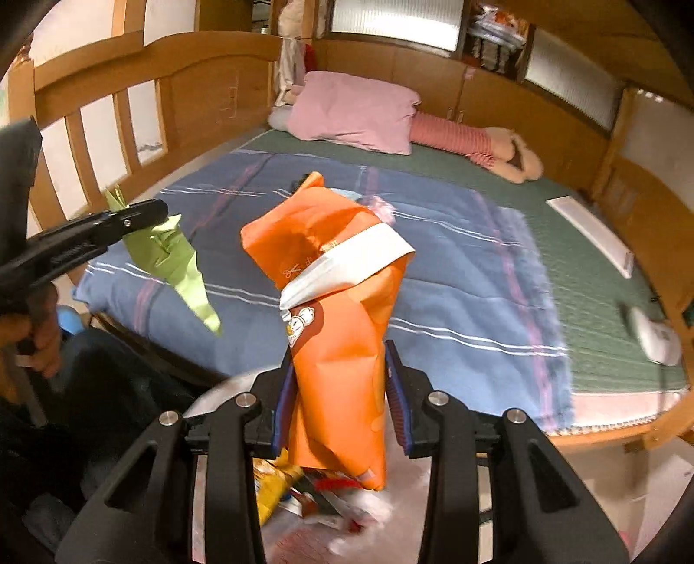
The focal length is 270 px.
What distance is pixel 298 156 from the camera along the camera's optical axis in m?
0.782

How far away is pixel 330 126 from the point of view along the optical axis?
0.882 meters

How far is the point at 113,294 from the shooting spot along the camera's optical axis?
35.0cm

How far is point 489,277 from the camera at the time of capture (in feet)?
1.547

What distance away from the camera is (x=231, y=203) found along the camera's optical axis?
561 mm

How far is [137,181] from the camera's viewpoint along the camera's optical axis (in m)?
0.509

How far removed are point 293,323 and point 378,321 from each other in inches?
1.35

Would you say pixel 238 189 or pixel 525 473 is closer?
pixel 525 473

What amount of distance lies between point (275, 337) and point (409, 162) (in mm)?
772

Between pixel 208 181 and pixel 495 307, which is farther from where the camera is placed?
pixel 208 181

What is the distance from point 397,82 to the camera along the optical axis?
114.0 cm

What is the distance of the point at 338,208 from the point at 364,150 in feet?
2.972

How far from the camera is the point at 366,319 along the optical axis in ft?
0.326

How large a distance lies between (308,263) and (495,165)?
1.171 meters

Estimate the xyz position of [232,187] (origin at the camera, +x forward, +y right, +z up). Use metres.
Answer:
(0.615, -0.285, 0.243)

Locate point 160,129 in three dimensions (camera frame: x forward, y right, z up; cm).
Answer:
(51.6, -50.2, 42.0)

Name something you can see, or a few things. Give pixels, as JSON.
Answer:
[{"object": "white band", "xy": [350, 263]}, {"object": "white-lined trash bin", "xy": [347, 512]}]

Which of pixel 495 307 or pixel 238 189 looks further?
pixel 238 189
